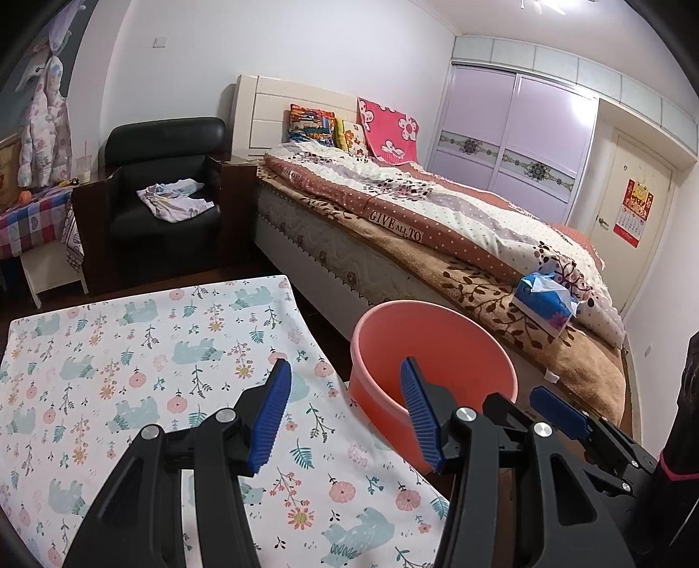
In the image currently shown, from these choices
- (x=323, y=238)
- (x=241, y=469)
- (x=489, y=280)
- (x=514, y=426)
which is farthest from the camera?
(x=323, y=238)

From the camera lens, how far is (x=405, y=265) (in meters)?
0.65

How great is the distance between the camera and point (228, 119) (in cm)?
141.6

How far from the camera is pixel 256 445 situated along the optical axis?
70 millimetres

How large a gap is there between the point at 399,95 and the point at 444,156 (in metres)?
0.98

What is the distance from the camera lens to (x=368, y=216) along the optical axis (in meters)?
0.78

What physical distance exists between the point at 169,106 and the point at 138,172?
52.9cm

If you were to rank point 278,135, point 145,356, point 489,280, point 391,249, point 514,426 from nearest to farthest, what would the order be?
point 514,426 < point 145,356 < point 489,280 < point 391,249 < point 278,135

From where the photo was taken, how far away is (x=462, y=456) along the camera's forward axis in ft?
0.21

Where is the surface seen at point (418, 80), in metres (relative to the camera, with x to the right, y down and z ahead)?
(0.745, -2.291, 2.088)

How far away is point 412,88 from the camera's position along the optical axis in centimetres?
211.9

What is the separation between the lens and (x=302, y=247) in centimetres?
101.1

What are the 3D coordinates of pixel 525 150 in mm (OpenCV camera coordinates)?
(1769, -1465, 1953)

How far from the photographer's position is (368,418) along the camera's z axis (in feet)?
0.83

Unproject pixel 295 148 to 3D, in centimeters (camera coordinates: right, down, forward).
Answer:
(-29.2, -83.9, 133.6)

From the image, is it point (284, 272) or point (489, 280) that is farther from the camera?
point (284, 272)

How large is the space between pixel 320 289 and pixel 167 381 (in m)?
0.76

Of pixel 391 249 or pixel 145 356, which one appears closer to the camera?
pixel 145 356

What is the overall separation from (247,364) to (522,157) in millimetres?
2930

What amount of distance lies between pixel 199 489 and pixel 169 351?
285 mm

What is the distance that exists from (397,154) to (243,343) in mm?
2367

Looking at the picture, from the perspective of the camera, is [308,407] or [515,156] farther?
[515,156]

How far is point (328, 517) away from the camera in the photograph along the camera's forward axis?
0.16 meters
